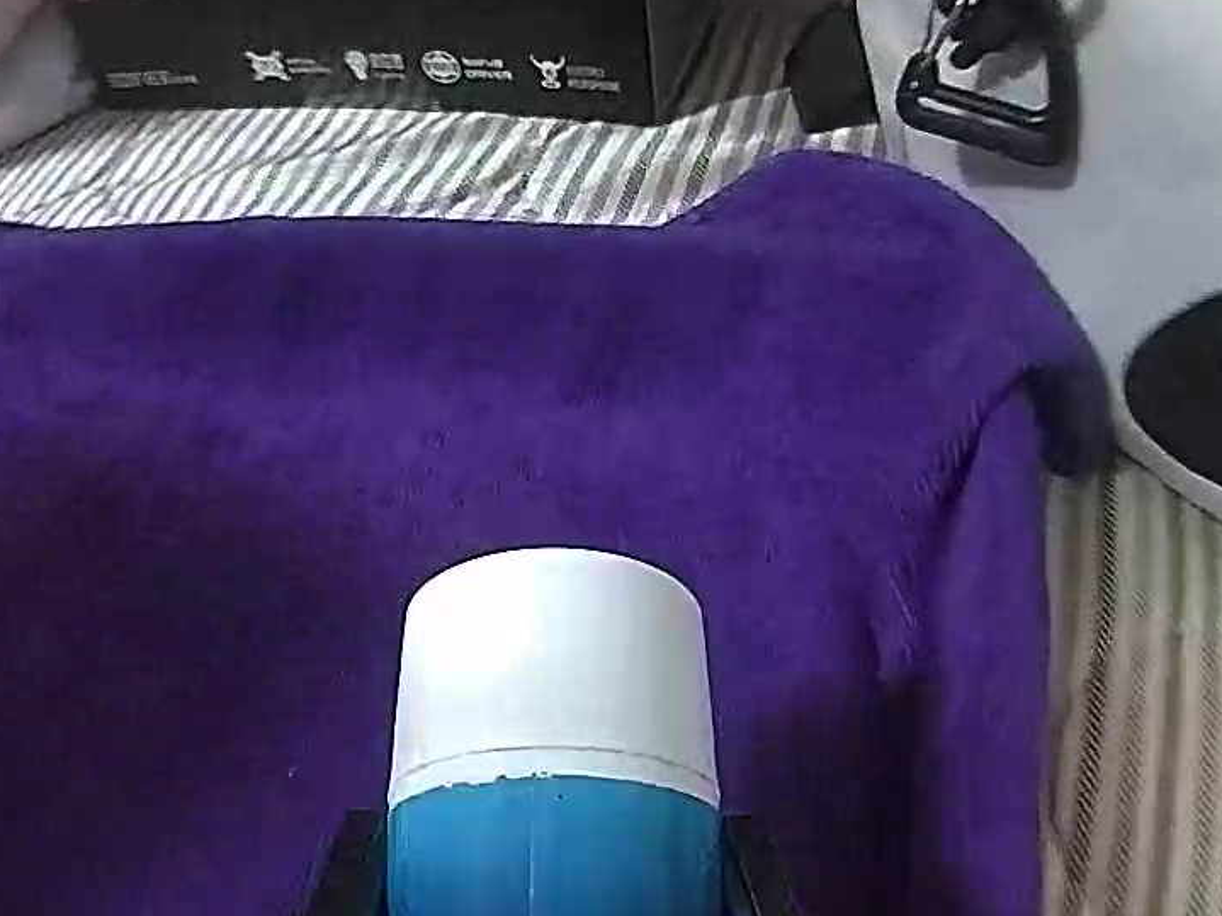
Question: How wide is the white cap, so I know how far to open the claw? Tell me briefly.
Answer: It measures about 3 cm.

Question: Order the white cap and the purple towel by distance to the camera: which is closest? Tell me briefly.
Answer: the white cap

